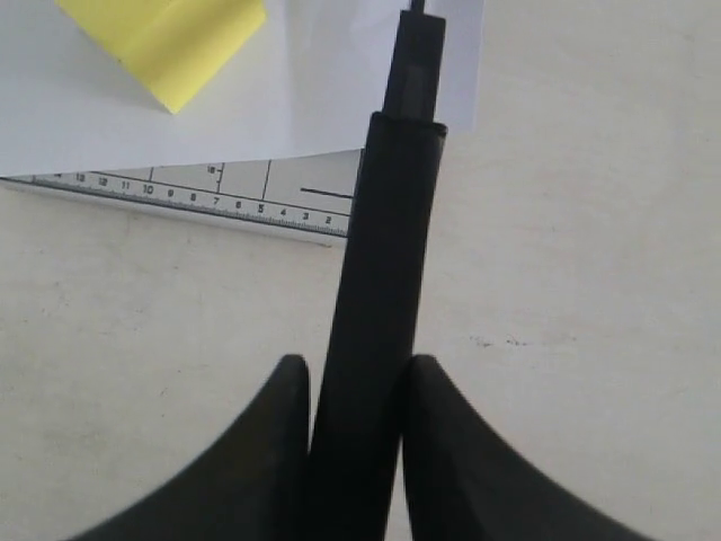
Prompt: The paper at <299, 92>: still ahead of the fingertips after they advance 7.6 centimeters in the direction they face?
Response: yes

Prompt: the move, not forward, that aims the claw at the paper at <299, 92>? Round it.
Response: left by 2 centimeters, then up by 5 centimeters

